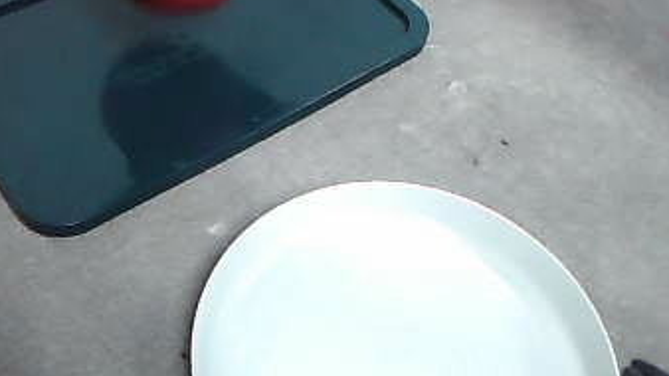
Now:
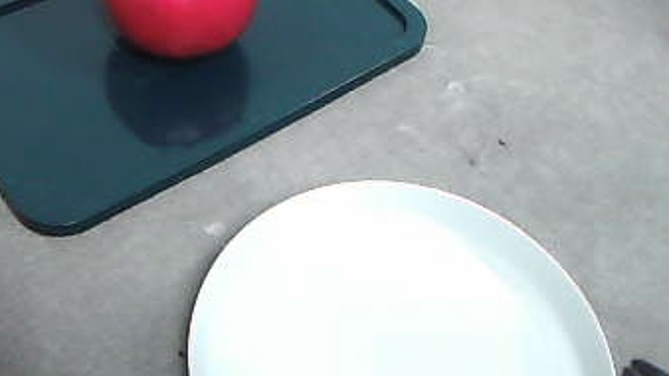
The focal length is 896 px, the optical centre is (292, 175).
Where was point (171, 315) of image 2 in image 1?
[173, 316]
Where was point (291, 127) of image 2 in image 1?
[294, 127]
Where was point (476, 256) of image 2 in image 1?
[479, 256]
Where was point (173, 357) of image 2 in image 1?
[176, 358]
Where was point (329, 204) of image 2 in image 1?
[332, 205]
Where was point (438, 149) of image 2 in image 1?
[440, 149]
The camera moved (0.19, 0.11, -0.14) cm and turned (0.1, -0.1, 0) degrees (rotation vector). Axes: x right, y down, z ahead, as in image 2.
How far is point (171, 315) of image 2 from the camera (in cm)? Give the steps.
In image 1: (173, 316)
Lens distortion: small
With the camera's turn undone = (173, 316) rotated by (-0.1, 0.1, 0) degrees = (175, 318)
Parallax in x = 175 − 171 = 4 px, too small to triangulate
Depth by eye ≈ 40.7 cm
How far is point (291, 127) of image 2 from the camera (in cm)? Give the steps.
In image 1: (294, 127)
Lens distortion: small
With the camera's turn undone = (294, 127) rotated by (-0.1, 0.1, 0) degrees = (296, 129)
Parallax in x = 296 − 291 = 5 px, too small to triangulate
Depth by eye ≈ 48.9 cm
